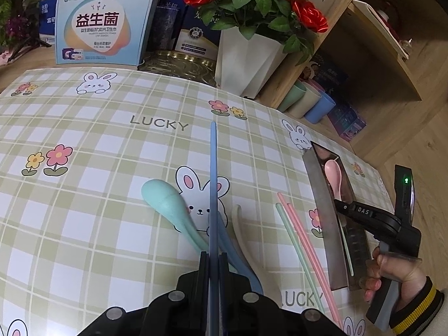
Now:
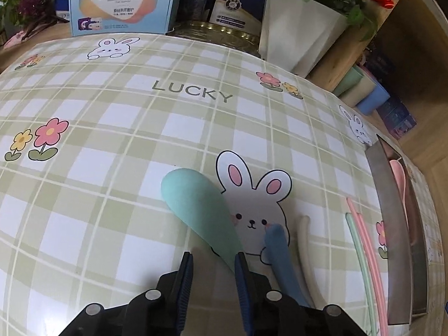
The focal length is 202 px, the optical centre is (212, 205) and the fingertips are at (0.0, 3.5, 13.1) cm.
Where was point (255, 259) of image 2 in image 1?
[203, 233]
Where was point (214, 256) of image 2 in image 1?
[176, 231]
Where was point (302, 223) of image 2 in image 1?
[234, 210]
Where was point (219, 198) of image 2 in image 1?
[177, 196]
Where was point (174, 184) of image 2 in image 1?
[150, 190]
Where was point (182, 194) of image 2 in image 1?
[154, 194]
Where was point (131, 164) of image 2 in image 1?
[121, 178]
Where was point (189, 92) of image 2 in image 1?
[156, 124]
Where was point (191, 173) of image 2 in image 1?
[160, 182]
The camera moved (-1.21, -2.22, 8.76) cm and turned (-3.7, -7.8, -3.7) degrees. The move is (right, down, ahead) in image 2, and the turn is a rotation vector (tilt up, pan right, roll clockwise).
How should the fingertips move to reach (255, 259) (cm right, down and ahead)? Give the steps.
Match in image 1: (203, 233)
Lens distortion: small
With the camera's turn undone = (203, 233) rotated by (3.7, 7.8, 3.7) degrees = (229, 220)
Shift in y = 220 - 259 = -39 px
Pixels from centre = 220 - 205 = 15 px
Depth = (focal length × move down - pixels from centre × move ahead) / shift = (202 × (-2.22) - 15 × 8.76) / (-39) = (-448.44 - 131.4) / (-39) = -579.84 / (-39) = 14.9 cm
Right of the camera ≈ 3.3 cm
Down from the camera ≈ 4.1 cm
Offset = (right, down, depth) - fingertips = (3.3, 4.1, 14.9) - (0.0, 3.5, 13.1) = (3.3, 0.6, 1.8) cm
Between the fingers? maybe
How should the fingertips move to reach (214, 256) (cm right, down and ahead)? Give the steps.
Match in image 1: (176, 231)
Lens distortion: small
With the camera's turn undone = (176, 231) rotated by (3.7, 7.8, 3.7) degrees = (203, 216)
Shift in y = 216 - 256 = -40 px
Pixels from centre = 216 - 205 = 11 px
Depth = (focal length × move down - pixels from centre × move ahead) / shift = (202 × (-2.22) - 11 × 8.76) / (-40) = (-448.44 - 96.36) / (-40) = -544.8 / (-40) = 13.6 cm
Right of the camera = (x - centre x) × depth / focal length = (214 - 212) × 13.6 / 202 = 0.1 cm
Down from the camera = (y - centre y) × depth / focal length = (256 - 205) × 13.6 / 202 = 3.4 cm
Offset = (right, down, depth) - fingertips = (0.1, 3.4, 13.6) - (0.0, 3.5, 13.1) = (0.1, -0.1, 0.5) cm
Between the fingers? maybe
